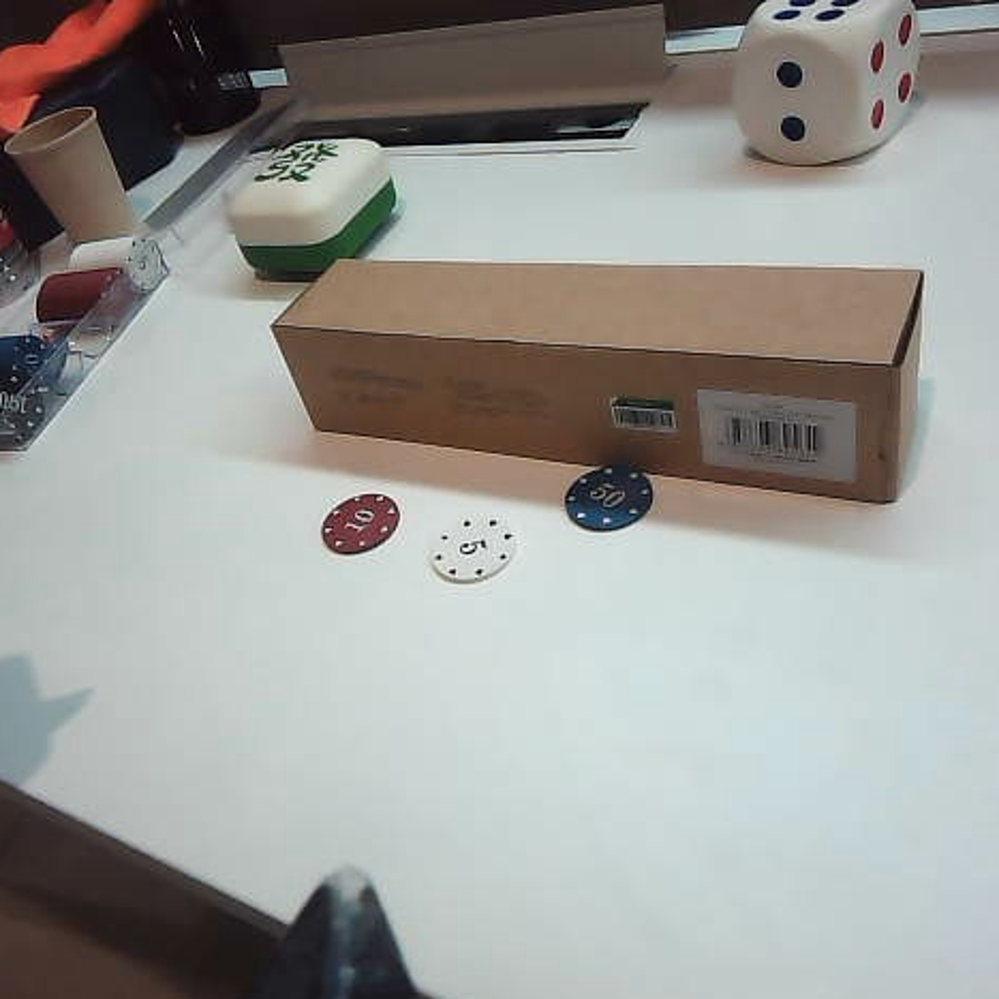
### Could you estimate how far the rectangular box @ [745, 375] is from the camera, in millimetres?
The camera is 376 mm from the rectangular box @ [745, 375].

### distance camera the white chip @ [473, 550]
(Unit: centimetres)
It's about 42.8 cm away.

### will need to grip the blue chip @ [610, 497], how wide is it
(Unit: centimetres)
Maybe 3.7 cm.

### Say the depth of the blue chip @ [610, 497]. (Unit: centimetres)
42.9 cm, roughly.

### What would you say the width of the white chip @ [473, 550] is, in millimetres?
Roughly 37 mm.

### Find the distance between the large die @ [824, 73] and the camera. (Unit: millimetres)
543 mm from the camera.

